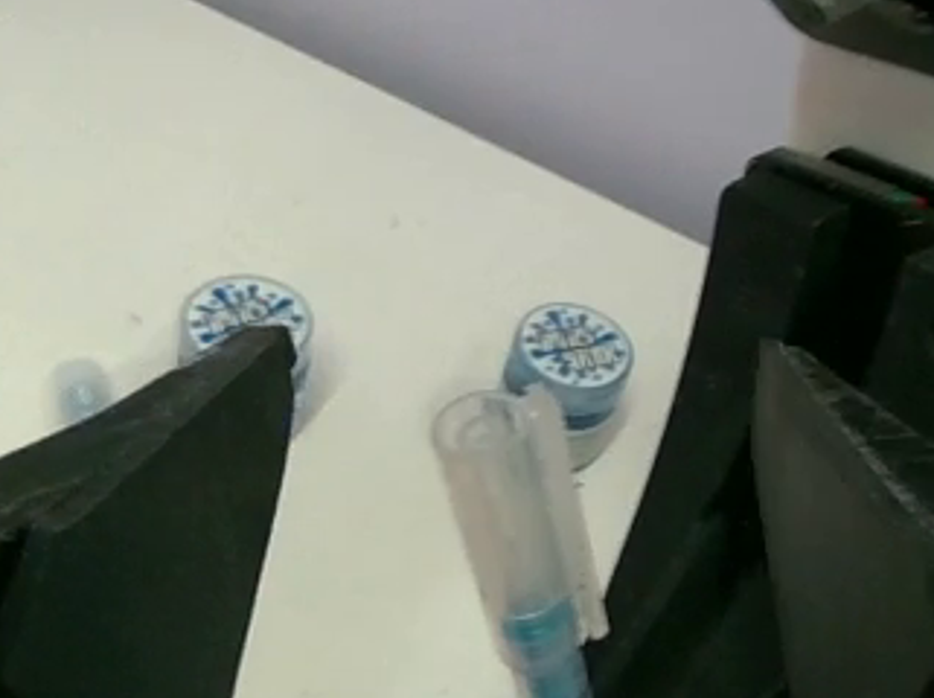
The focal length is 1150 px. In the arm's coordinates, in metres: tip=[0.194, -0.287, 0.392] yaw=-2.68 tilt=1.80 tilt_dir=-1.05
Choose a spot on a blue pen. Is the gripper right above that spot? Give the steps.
Blue pen: pixel (519, 452)
Spot straight below the gripper: below the picture
Gap right in the picture ≈ 0.001 m
Gap up in the picture ≈ -0.014 m (as if seen from straight overhead; perspective puts the point's pixel above the landing spot)
Picture right, in the arm's axes = (cos(yaw), sin(yaw)) = (cos(-2.68), sin(-2.68)) = (-0.895, -0.445)
Picture up, in the arm's axes = (-sin(yaw), cos(yaw)) = (0.445, -0.895)
Move = gap right × picture right + gap up × picture up = 0.001 × (-0.895, -0.445) + (-0.014) × (0.445, -0.895) = (-0.007, 0.012) m
New position = tip + move = (0.194, -0.287) + (-0.007, 0.012) = (0.187, -0.275) m
Distance to move = √((-0.007)² + 0.012²) = 0.014 m
Lined up (within 0.02 m)? 0.014 < 0.02, so yes
